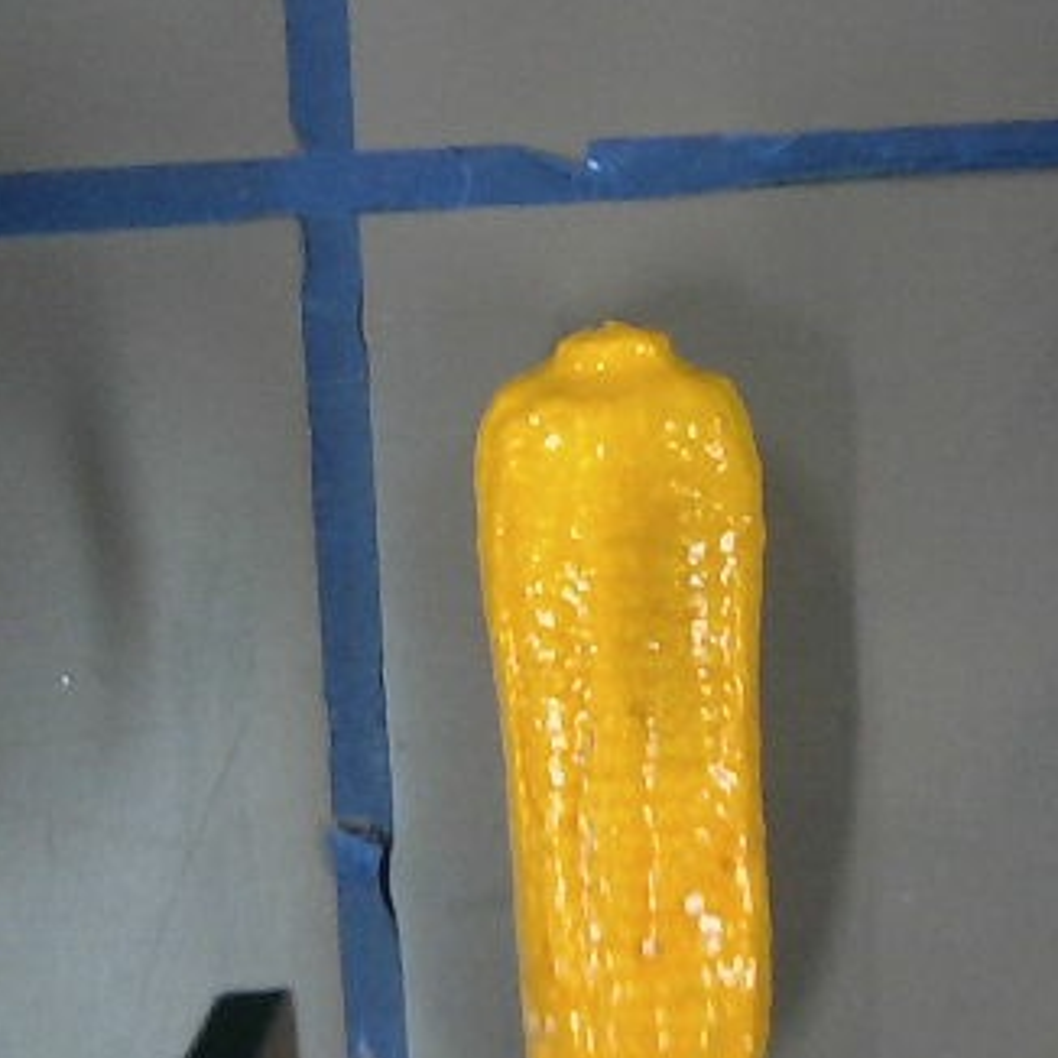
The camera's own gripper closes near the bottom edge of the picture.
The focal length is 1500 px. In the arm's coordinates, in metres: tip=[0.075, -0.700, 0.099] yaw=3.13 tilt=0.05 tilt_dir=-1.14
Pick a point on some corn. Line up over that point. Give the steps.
Corn: pixel (631, 816)
Going straight down, the gripper lands at: (699, 890)
Offset right in the image ≈ -0.009 m
Offset up in the image ≈ 0.011 m
Image right, in the arm's axes = (cos(yaw), sin(yaw)) = (cos(3.13), sin(3.13)) = (-1.000, 0.012)
Image up, in the arm's axes = (-sin(yaw), cos(yaw)) = (-0.012, -1.000)
Move = offset right · image right + offset up · image up = -0.009 · (-1.000, 0.012) + 0.011 · (-0.012, -1.000) = (0.009, -0.011) m
Goal = tip + move = (0.075, -0.700) + (0.009, -0.011) = (0.084, -0.711) m
Length of the move = √(0.009² + (-0.011)²) = 0.014 m
Lined up to begin with (within 0.02 m)? 0.014 < 0.02, so yes
